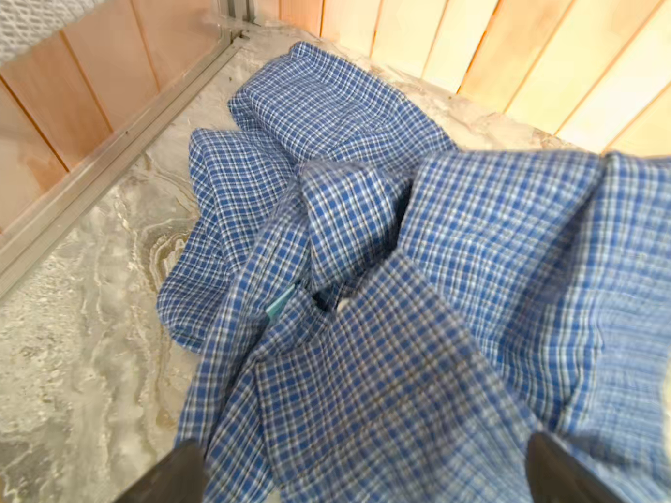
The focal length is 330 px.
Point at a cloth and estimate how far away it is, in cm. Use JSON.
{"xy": [526, 273], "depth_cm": 15.9}
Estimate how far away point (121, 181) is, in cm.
24.3
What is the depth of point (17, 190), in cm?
25.0
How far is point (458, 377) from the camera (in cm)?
12.3
